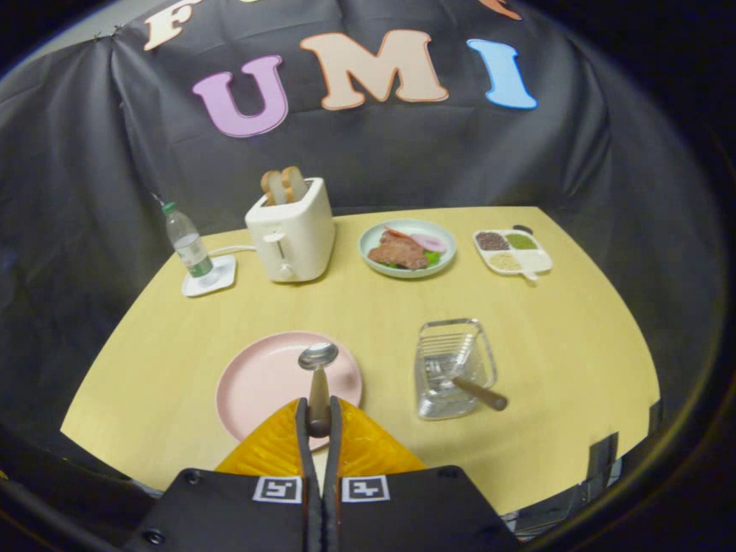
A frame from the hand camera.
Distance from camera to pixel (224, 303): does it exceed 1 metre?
No.
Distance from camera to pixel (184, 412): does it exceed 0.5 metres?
No.
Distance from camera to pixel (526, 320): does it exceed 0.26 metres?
Yes.
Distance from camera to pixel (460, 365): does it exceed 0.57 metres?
No.
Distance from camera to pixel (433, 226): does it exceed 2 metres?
No.
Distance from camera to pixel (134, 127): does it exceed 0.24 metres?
Yes.
